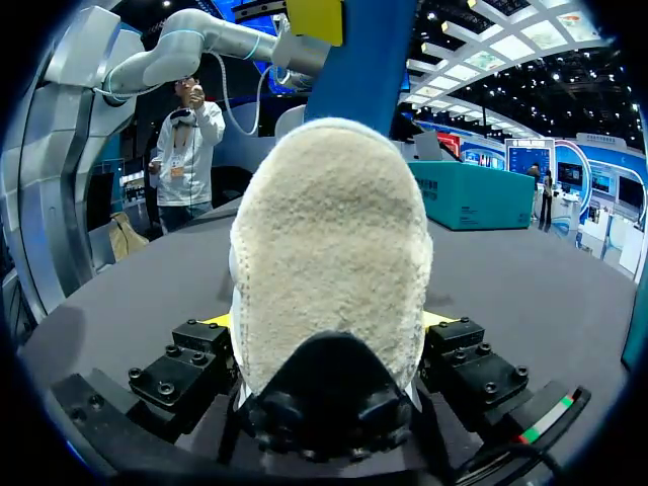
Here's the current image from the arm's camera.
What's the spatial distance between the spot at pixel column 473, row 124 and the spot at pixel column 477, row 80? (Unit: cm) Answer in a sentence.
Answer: Going straight from the spot at pixel column 473, row 124 to the spot at pixel column 477, row 80 covers 169.4 cm.
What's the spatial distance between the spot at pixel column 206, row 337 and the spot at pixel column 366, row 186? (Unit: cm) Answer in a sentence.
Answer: Going straight from the spot at pixel column 206, row 337 to the spot at pixel column 366, row 186 covers 7.8 cm.
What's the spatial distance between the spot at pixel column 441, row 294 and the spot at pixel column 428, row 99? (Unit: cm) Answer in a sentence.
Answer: Going straight from the spot at pixel column 441, row 294 to the spot at pixel column 428, row 99 covers 719.5 cm.
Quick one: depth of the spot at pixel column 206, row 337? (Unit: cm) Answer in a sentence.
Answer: From the viewpoint of this photo, the spot at pixel column 206, row 337 is 6.5 cm away.
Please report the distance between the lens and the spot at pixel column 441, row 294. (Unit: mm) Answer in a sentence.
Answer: Measured from the camera, the spot at pixel column 441, row 294 is 187 mm away.
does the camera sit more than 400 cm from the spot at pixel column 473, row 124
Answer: Yep.
